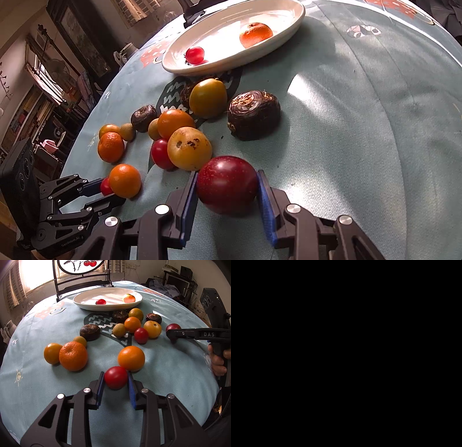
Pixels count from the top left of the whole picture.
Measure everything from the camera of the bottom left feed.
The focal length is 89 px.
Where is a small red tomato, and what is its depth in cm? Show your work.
Position in the image: (115, 377)
Opposite edges: (104, 377), (128, 377)
Size in pixels = 128 − 104 = 24 px
Actual size ≈ 3.0 cm
Depth = focal length × actual size ÷ size in pixels = 89 × 3.0 ÷ 24 = 11.1 cm
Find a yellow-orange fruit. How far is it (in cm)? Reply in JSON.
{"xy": [52, 353], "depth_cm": 11.9}
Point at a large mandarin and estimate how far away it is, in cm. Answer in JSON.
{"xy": [73, 356], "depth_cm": 11.1}
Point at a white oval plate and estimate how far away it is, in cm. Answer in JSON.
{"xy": [86, 297], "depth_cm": 31.4}
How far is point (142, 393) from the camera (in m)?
0.074
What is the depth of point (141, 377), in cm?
12.7
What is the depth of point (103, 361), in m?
0.145
